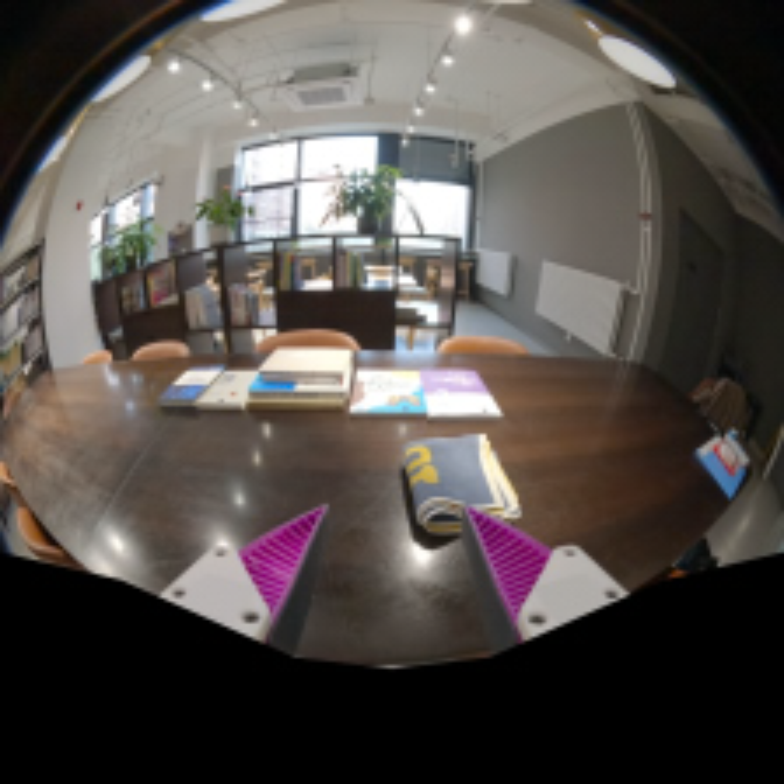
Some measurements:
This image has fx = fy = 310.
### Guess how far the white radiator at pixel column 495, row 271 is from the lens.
Roughly 479.3 centimetres.

